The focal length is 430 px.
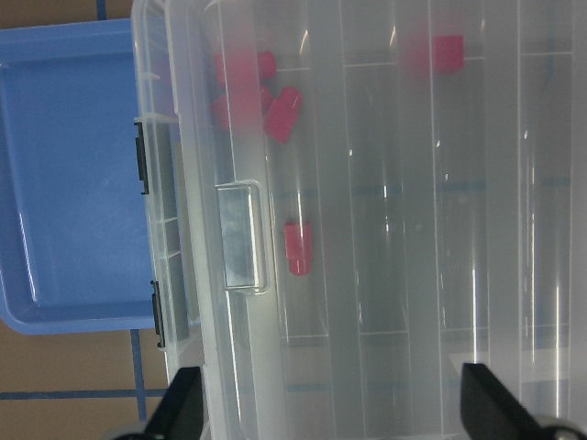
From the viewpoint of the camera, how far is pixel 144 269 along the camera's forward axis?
1.623ft

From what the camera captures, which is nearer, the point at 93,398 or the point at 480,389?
the point at 480,389

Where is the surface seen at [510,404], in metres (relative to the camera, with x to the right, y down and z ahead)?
(0.060, 0.053, 0.123)

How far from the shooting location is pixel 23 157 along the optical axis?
1.553 feet

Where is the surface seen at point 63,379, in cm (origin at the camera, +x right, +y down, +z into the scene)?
(-28.5, 19.4, 51.4)

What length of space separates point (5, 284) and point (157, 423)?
456 mm

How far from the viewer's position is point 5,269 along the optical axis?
471 millimetres

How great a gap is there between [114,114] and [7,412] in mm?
390

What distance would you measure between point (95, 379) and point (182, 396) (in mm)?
462

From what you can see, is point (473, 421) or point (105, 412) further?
point (105, 412)

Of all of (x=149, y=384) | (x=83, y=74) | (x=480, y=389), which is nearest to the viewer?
(x=480, y=389)

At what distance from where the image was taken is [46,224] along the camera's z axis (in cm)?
48.7

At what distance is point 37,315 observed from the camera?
1.589 feet

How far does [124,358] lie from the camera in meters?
0.51

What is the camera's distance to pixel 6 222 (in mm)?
474

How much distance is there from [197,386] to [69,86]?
430 millimetres

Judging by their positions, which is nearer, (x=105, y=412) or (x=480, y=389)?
(x=480, y=389)

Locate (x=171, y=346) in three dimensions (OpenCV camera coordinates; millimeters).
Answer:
(-94, 92, 312)

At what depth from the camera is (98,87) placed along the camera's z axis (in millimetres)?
457

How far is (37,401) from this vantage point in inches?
20.43

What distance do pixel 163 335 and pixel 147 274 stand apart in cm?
20.0

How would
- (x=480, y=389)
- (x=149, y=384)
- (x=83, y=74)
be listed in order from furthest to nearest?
(x=149, y=384) > (x=83, y=74) > (x=480, y=389)

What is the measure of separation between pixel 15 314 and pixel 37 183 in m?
0.15
